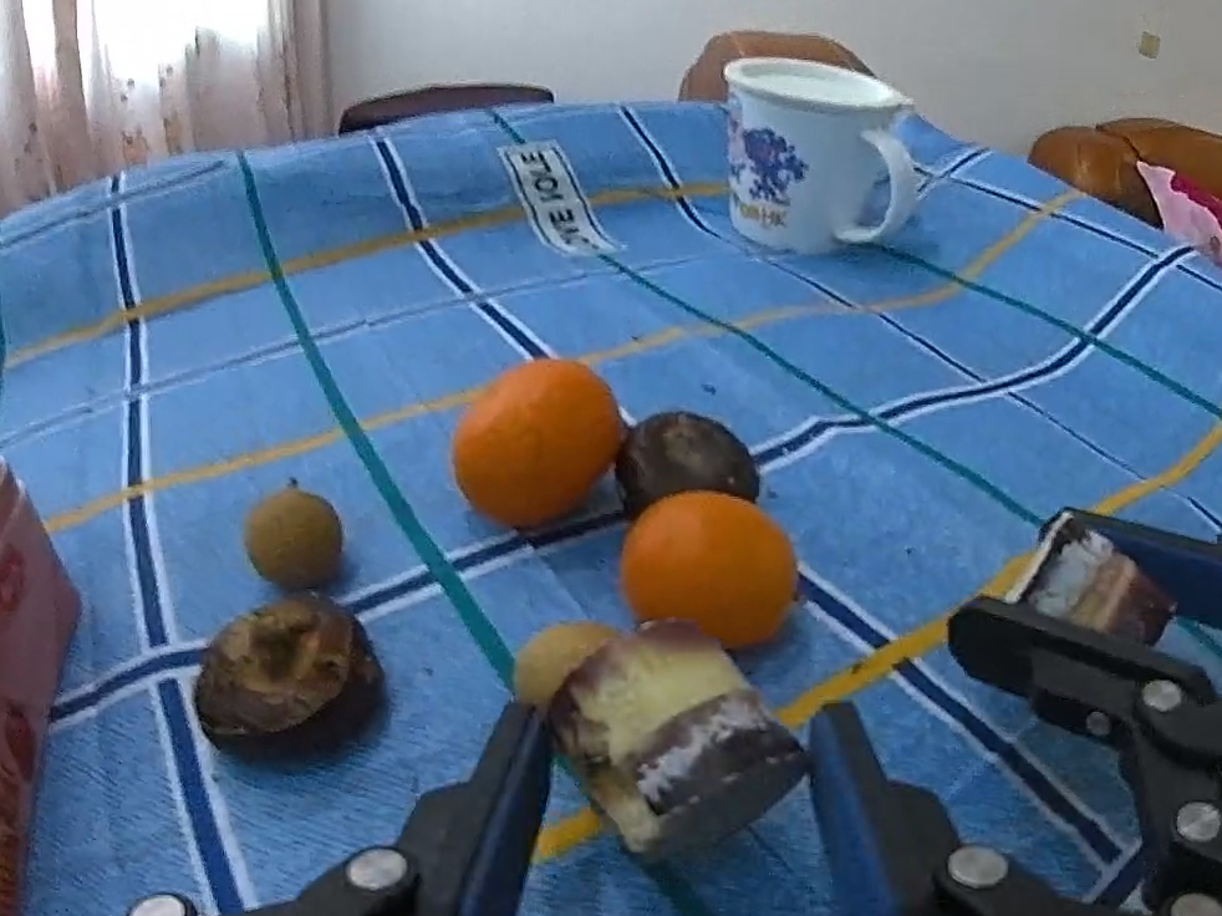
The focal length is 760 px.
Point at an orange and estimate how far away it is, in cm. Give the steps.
Position in the image: (709, 559)
Endpoints: (626, 539), (794, 590)
Size in the image = sqrt((794 - 626)^2 + (590 - 539)^2) = 176 px
Real size: about 3.9 cm
Depth = focal length * real size / size in the image = 760 * 3.9 / 176 = 16.8 cm
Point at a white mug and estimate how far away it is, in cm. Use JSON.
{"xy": [813, 137], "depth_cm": 34.6}
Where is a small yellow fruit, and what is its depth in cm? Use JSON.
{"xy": [295, 537], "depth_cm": 17.1}
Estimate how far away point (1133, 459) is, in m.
0.26
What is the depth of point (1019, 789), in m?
0.15
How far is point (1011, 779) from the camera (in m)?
0.15
